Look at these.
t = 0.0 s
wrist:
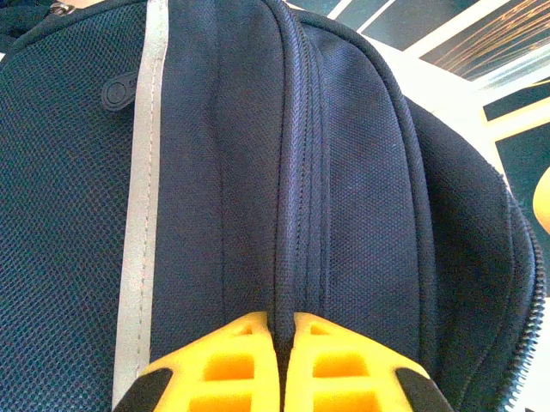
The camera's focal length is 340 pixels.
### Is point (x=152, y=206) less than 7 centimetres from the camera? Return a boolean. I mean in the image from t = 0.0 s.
False

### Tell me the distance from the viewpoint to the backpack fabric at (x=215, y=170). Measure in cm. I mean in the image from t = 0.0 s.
11.8 centimetres from the camera.

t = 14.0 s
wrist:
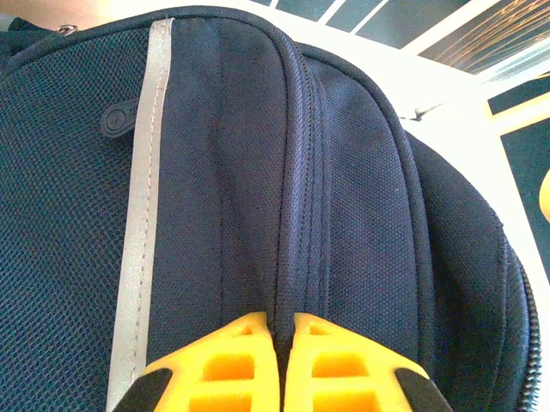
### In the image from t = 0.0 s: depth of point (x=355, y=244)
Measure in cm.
I'd estimate 11.3 centimetres.

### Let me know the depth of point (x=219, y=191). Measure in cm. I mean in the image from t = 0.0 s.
Estimated at 11.6 centimetres.

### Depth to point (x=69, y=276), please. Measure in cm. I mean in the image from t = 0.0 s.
Estimated at 11.2 centimetres.

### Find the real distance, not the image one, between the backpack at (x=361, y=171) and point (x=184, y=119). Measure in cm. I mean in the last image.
Just about 6.3 centimetres.

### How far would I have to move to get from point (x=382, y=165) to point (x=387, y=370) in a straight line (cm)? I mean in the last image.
Around 7.3 centimetres, point to point.

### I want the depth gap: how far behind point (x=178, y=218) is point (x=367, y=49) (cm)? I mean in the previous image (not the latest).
2.5 centimetres, approximately.

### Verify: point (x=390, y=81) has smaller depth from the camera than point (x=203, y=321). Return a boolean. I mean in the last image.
False

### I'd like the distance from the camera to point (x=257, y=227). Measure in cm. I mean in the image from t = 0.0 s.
Its depth is about 9.8 centimetres.

